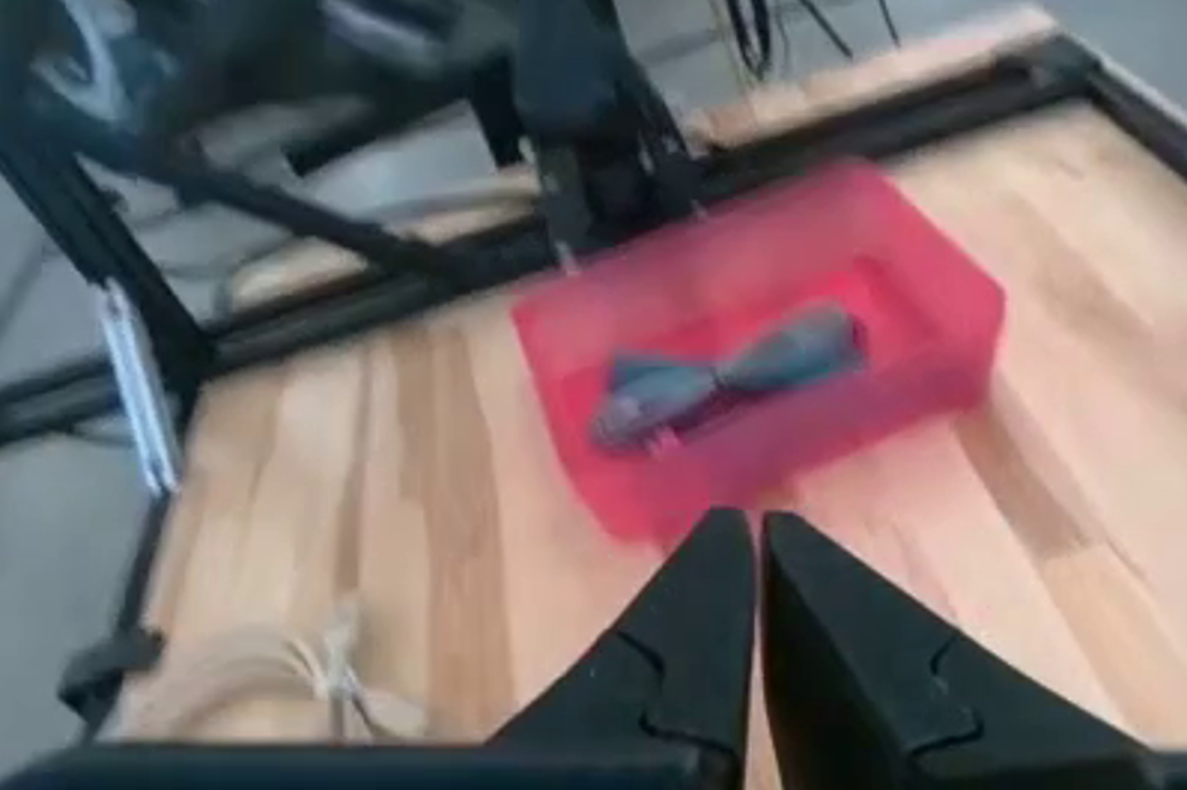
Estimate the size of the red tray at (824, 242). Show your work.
True size ≈ 27.0 cm
Opposite edges: (552, 432), (965, 253)
Size in pixels = √((965 − 552)² + (432 − 253)²) = 450 px
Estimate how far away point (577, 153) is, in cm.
71.6
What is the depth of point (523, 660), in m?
0.503
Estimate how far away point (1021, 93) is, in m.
0.752
